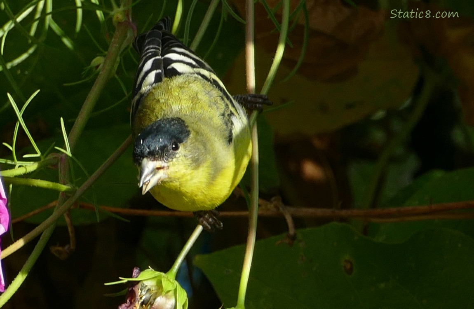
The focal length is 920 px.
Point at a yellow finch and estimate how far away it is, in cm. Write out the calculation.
Pixel: (186, 125)
Edge pixels: (159, 22), (217, 226)
Size in the image = √((217 - 159)² + (226 - 22)²) = 212 px
Physical size ≈ 7.5 cm
Depth = focal length × physical size / size in the image = 920 × 7.5 / 212 = 32.5 cm
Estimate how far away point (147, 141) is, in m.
0.293
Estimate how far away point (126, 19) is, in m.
0.310
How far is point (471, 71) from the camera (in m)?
0.391
